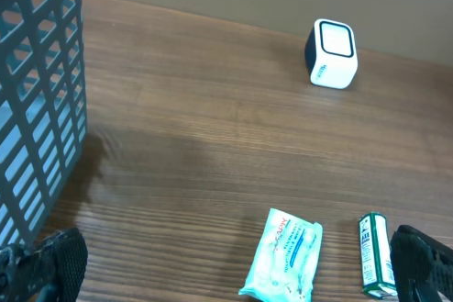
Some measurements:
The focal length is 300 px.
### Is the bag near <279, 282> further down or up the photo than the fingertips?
down

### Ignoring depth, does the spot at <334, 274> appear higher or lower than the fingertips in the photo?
lower

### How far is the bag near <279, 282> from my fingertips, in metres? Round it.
0.25

